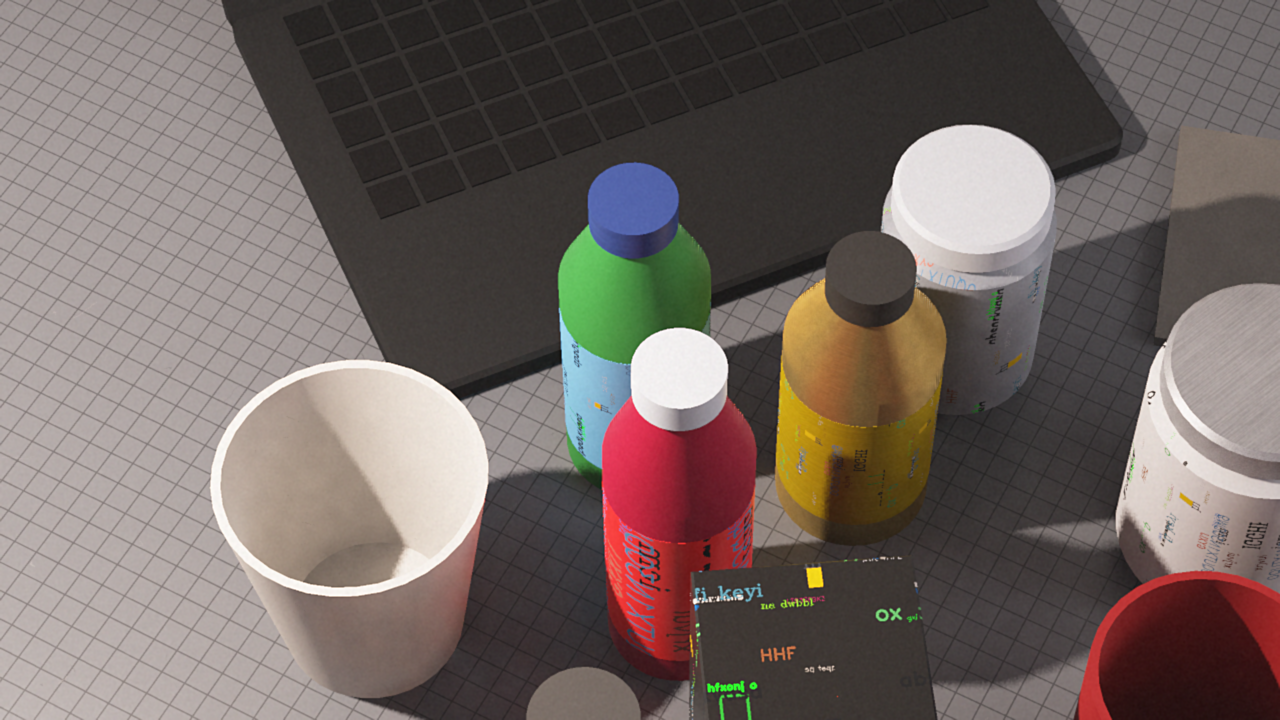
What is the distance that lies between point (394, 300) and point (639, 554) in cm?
19.2

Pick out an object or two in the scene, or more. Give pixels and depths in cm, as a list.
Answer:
- bottle (623, 298): 98.4 cm

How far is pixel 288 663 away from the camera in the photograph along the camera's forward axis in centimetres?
104.0

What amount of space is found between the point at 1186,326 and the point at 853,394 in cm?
11.3

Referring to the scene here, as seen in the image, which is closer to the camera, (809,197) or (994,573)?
(994,573)

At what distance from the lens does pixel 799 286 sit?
1129mm

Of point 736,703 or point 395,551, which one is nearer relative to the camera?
point 736,703

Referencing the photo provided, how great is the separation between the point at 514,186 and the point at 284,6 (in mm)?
133

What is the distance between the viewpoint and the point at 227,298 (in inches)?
44.43

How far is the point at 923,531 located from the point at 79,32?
40.9cm

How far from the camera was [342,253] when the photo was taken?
44.34 inches

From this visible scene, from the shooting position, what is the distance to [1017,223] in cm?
101.4

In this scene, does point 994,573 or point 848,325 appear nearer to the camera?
point 848,325

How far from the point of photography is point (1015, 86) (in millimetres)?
1168

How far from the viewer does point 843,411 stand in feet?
3.258

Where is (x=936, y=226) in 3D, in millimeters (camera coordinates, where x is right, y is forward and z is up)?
(102, 1013, 46)

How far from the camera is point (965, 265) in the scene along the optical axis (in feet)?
3.331

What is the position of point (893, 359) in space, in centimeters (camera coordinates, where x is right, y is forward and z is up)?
(8.5, 98.1, 0.0)
